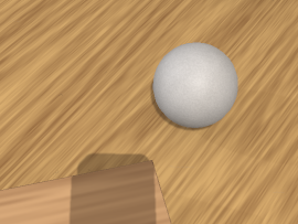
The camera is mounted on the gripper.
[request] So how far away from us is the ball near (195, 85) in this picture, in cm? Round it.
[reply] Its depth is about 22 cm.
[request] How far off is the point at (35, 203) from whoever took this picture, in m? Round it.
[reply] I'd estimate 0.20 m.
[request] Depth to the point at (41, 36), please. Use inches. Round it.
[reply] Approximately 11 in.
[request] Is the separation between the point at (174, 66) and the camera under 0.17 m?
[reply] no
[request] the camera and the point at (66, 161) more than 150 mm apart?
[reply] yes
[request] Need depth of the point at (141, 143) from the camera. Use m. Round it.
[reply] Looks like 0.25 m.
